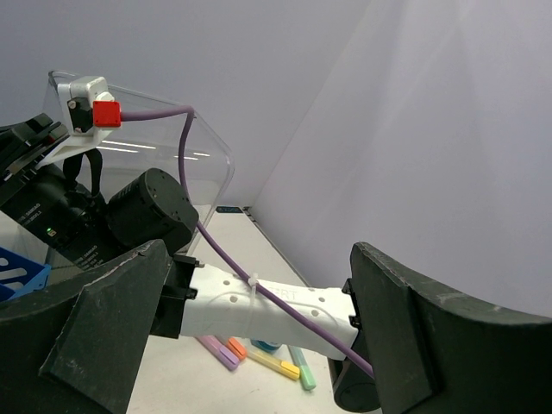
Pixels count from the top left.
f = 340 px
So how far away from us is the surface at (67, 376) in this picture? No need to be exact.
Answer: 8 cm
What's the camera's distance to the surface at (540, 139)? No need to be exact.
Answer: 66 cm
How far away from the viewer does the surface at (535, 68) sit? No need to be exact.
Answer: 66 cm
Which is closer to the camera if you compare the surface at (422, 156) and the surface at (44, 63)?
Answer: The surface at (44, 63)
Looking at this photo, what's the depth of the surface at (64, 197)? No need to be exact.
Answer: 28 cm
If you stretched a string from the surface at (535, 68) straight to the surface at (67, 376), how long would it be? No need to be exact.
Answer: 88 cm
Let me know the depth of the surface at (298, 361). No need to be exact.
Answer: 69 cm
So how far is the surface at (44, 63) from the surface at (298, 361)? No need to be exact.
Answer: 72 cm
